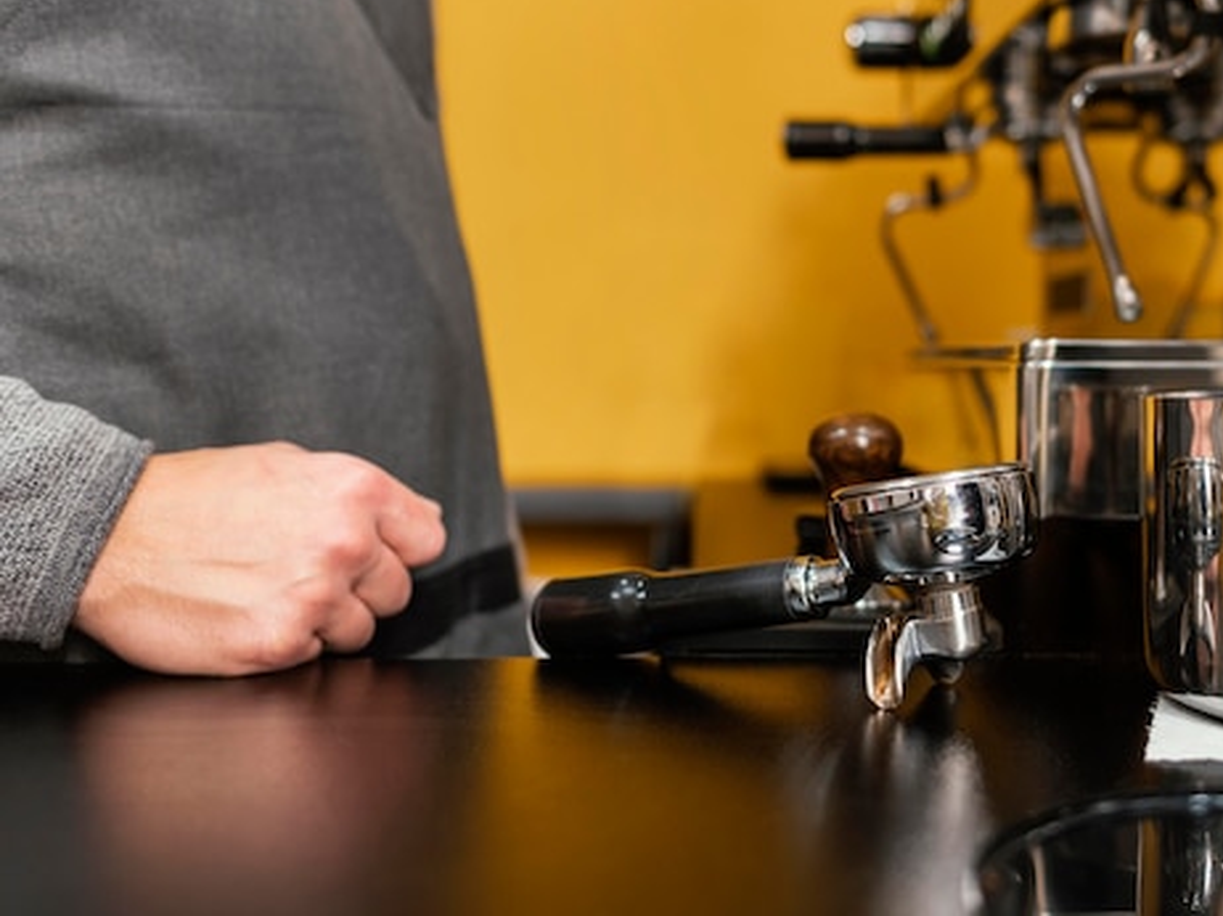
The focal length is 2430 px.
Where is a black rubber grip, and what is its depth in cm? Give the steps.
Location: (657, 607)
Endpoints: (530, 623), (787, 591)
Size in pixels = √((787 - 530)² + (623 - 591)²) = 259 px
Real size ≈ 9.7 cm
Depth = focal length · real size / size in pixels = 2430 · 9.7 / 259 = 91.0 cm
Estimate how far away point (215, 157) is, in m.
1.140
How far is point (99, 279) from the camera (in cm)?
108.7
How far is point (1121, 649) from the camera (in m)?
0.942
